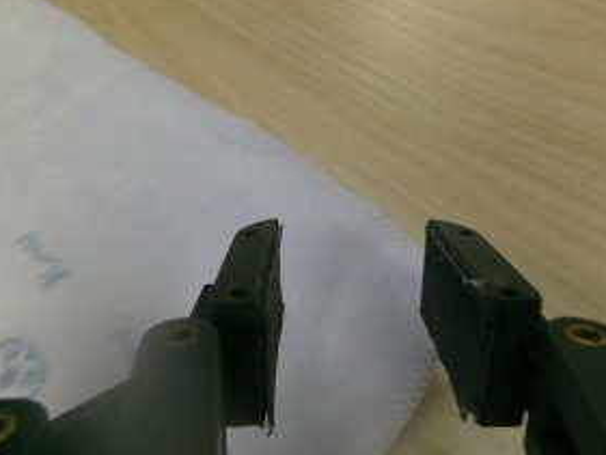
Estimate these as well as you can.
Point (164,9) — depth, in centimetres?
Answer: Somewhere near 23.0 cm.
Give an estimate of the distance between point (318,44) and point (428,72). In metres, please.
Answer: roughly 0.049 m
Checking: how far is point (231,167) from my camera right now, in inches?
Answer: About 6.9 in.
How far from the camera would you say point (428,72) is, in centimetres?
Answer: 18.4 cm from the camera.
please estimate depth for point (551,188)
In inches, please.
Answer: I'd say 6.0 in.
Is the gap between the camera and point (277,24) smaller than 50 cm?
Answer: yes
